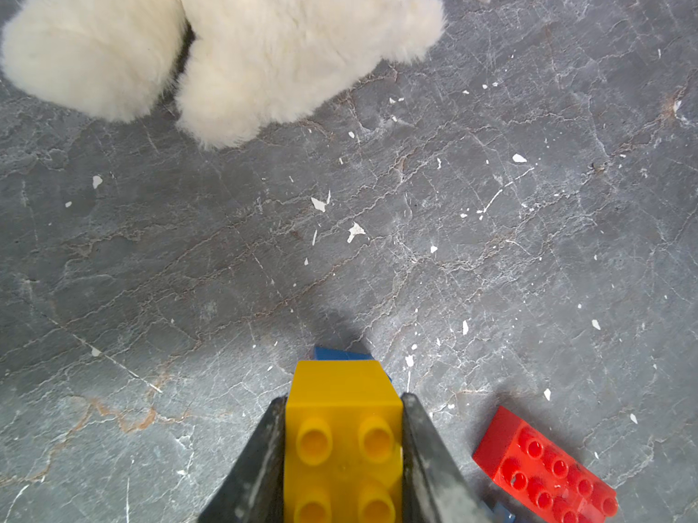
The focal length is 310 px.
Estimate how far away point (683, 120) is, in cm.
21.3
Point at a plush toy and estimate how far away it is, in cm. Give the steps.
Position in the image: (291, 40)
Edge pixels: (1, 63), (377, 63)
Size in pixels = 377 − 1 = 376 px
Real size ≈ 14.4 cm
Distance = focal length × real size / size in pixels = 310 × 14.4 / 376 = 11.9 cm
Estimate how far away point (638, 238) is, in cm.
19.9
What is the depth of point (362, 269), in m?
0.171
